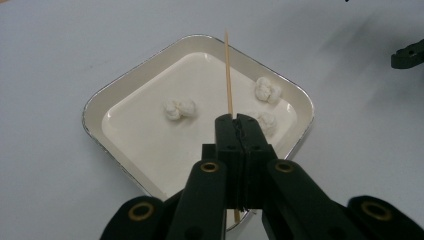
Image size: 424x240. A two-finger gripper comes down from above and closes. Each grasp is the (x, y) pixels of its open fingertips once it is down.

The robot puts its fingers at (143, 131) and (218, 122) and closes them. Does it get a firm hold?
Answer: No

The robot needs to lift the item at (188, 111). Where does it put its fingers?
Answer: [[178, 132], [180, 96]]

